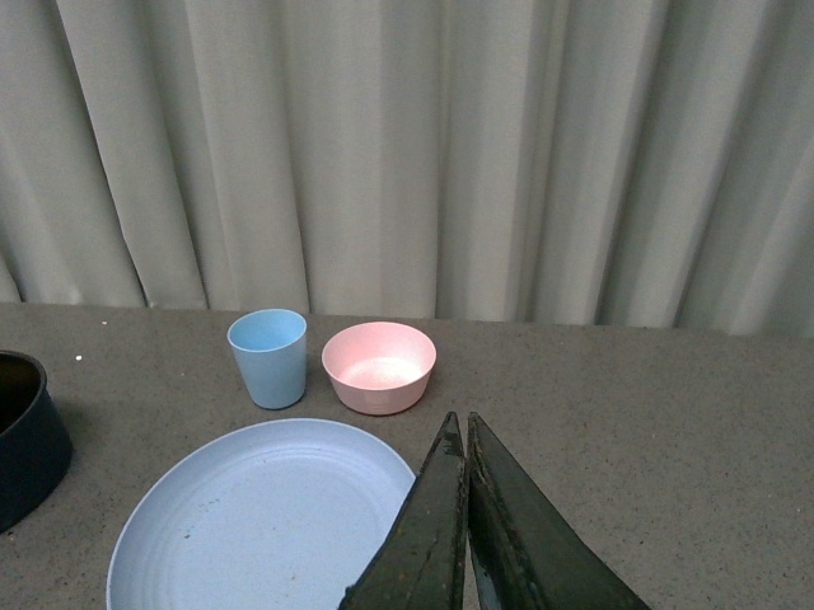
The approach depth from the fingertips to the plate seen at (275, 515) is about 7.6 inches.
To bring the tool in line with the plate seen at (275, 515), nudge it left.
Viewed through the wrist-mounted camera, the plate seen at (275, 515) is displaced vertically from the gripper's boresight by 10.9 inches down.
